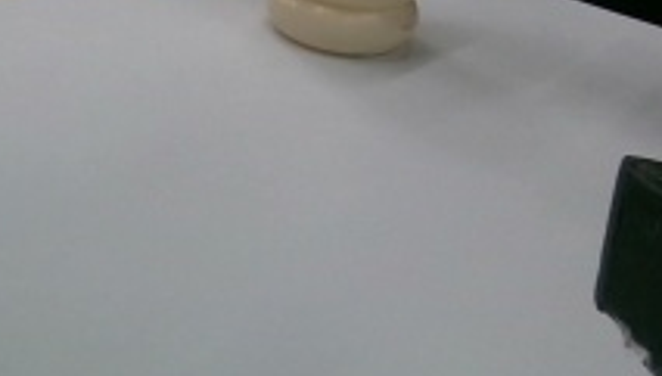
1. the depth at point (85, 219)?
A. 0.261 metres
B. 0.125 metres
A.
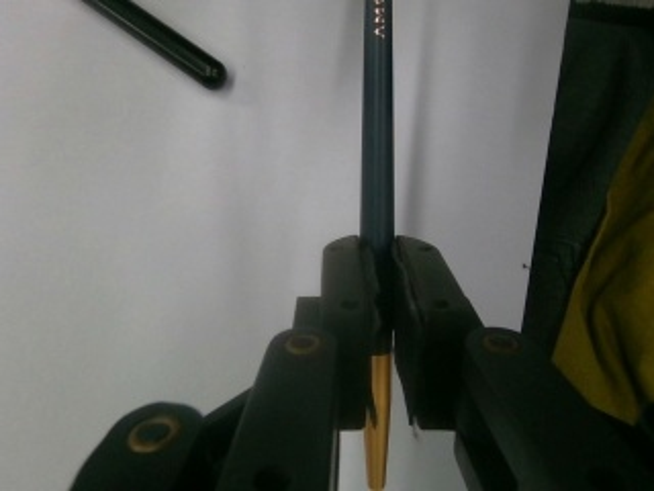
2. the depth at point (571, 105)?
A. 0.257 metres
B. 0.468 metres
A.
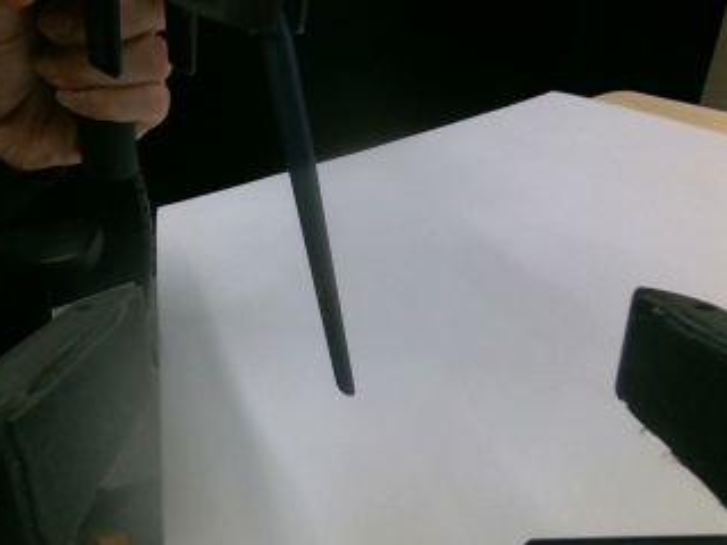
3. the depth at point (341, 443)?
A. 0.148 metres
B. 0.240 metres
B.
